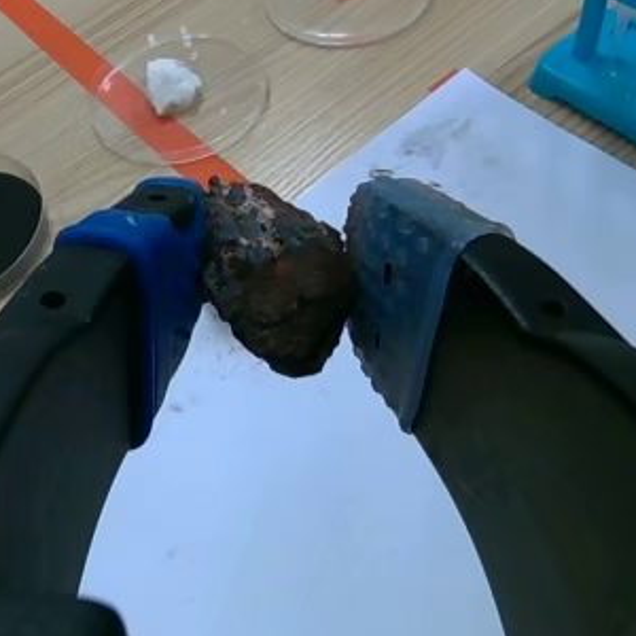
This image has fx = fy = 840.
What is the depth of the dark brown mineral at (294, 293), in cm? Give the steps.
True size: about 2.6 cm
Endpoints: (208, 241), (342, 323)
Apparent size = sqrt((342 - 208)^2 + (323 - 241)^2) = 157 px
Distance = focal length * true size / apparent size = 840 * 2.6 / 157 = 13.9 cm
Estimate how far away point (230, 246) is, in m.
0.14
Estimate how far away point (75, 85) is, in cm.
44.8
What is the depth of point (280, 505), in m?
0.29
